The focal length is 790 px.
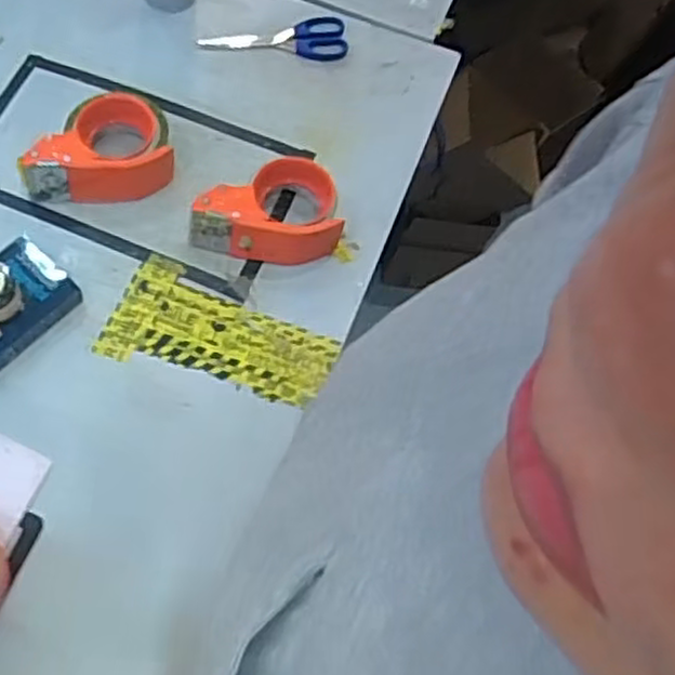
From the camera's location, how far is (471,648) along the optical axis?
22.9cm

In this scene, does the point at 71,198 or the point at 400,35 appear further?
the point at 400,35

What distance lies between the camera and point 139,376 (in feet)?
2.353

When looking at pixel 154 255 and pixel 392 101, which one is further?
pixel 392 101

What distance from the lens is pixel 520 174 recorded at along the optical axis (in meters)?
1.349

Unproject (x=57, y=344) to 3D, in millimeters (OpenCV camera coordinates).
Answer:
(-263, 7, 719)

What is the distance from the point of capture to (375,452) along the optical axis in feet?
1.049

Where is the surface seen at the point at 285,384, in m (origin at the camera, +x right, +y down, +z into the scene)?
(-0.050, 0.043, 0.736)

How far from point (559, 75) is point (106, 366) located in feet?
4.246

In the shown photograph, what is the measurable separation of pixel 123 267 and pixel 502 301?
1.752 ft

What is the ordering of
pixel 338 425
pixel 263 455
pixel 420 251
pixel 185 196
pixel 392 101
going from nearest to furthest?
pixel 338 425, pixel 263 455, pixel 185 196, pixel 392 101, pixel 420 251

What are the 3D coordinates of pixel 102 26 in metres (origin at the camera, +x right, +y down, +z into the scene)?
(-0.284, -0.379, 0.908)

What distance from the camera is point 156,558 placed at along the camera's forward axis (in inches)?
25.67

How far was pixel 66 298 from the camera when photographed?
713mm

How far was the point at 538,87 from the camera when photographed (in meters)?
1.685

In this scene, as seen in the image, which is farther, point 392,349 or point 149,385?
point 149,385

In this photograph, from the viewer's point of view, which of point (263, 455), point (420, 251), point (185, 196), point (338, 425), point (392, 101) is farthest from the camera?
point (420, 251)

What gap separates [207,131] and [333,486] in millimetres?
607

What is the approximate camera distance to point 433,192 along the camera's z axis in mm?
1365

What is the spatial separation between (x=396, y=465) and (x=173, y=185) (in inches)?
22.12

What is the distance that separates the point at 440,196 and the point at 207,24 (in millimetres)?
589

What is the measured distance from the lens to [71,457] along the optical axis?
0.677 m

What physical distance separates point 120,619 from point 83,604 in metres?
0.031
